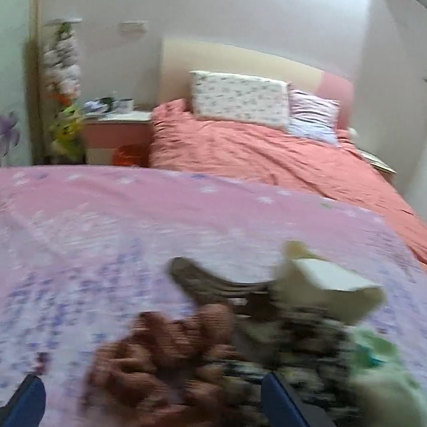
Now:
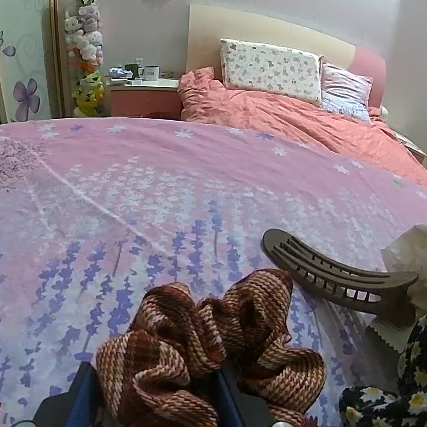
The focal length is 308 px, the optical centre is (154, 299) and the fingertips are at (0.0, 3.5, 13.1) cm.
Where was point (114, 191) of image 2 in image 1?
[65, 233]
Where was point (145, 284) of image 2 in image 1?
[77, 300]
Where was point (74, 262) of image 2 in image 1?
[32, 285]
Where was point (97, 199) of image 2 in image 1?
[51, 239]
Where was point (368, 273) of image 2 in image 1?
[241, 285]
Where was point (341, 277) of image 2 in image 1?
[223, 289]
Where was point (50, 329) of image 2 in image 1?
[14, 329]
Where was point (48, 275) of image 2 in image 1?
[14, 294]
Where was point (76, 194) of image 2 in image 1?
[37, 235]
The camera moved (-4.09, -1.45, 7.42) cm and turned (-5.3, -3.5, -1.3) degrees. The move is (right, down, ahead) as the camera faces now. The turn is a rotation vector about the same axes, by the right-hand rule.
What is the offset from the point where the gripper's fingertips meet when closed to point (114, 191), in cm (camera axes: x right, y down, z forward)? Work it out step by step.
Same point in image 1: (65, 233)
Lens distortion: too large to triangulate
Depth by eye ≈ 21.9 cm
Right of the camera ≈ -3.0 cm
Down from the camera ≈ -8.1 cm
Offset = (right, down, depth) − fingertips = (-3.0, -8.1, 21.9) − (0.0, 3.5, 13.1) = (-3.0, -11.6, 8.8) cm
If I closed now, would that point be between the fingertips? no
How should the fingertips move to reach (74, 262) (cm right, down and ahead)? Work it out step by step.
Same point in image 1: (32, 285)
Lens distortion: too large to triangulate
Depth by eye ≈ 17.1 cm
Right of the camera ≈ -4.6 cm
Down from the camera ≈ -2.1 cm
Offset = (right, down, depth) − fingertips = (-4.6, -2.1, 17.1) − (0.0, 3.5, 13.1) = (-4.6, -5.6, 4.0) cm
If I closed now, would that point be between the fingertips? no
